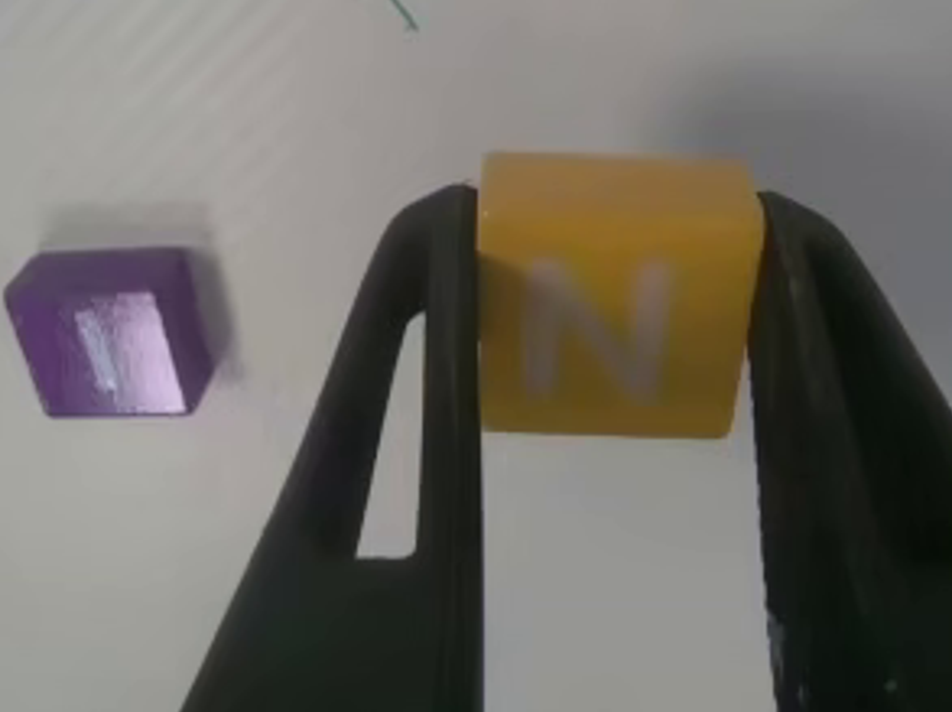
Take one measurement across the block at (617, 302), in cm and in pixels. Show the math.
Physical size ≈ 3.2 cm
Edge pixels: (614, 435), (622, 158)
Size in the image = √((622 - 614)² + (435 - 158)²) = 277 px
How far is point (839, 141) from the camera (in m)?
0.184
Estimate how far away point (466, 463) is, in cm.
8.6
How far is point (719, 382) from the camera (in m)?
0.121
